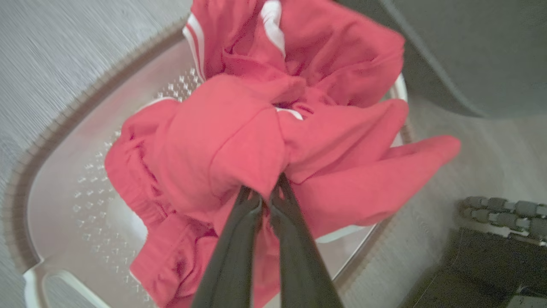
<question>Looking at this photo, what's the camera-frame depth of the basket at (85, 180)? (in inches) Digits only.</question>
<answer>6.8</answer>
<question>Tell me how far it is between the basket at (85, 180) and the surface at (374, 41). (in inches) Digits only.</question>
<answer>10.2</answer>
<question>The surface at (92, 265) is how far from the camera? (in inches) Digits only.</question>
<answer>6.4</answer>
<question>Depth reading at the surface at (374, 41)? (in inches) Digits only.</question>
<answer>5.9</answer>
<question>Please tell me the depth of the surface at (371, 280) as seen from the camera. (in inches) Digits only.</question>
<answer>13.5</answer>
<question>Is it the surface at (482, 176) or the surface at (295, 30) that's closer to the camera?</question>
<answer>surface at (295, 30)</answer>
